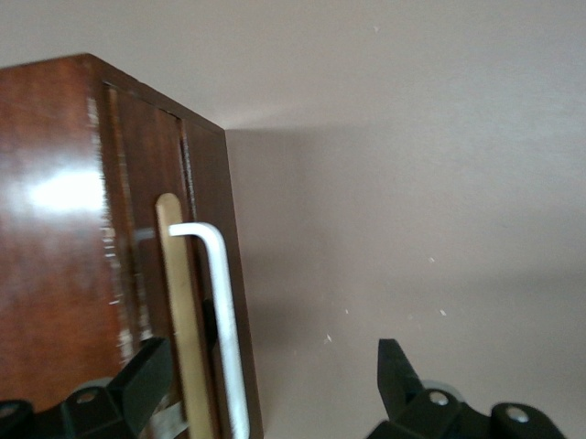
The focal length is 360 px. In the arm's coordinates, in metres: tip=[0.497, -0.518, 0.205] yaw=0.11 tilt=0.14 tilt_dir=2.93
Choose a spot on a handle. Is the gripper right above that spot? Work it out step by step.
Handle: at (204, 230)
Spot straight below the gripper: (312, 273)
Offset right in the image ~ -0.053 m
Offset up in the image ~ 0.055 m
Image right, in the arm's axes = (cos(yaw), sin(yaw)) = (cos(0.11), sin(0.11)) = (0.994, 0.110)
Image up, in the arm's axes = (-sin(yaw), cos(yaw)) = (-0.110, 0.994)
Move = offset right * image right + offset up * image up = -0.053 * (0.994, 0.110) + 0.055 * (-0.110, 0.994) = (-0.059, 0.049) m
New position = tip + move = (0.497, -0.518) + (-0.059, 0.049) = (0.438, -0.469) m
Length of the move = sqrt((-0.059)**2 + 0.049**2) = 0.077 m
Lined up (within 0.02 m)? 0.077 >= 0.02, so no
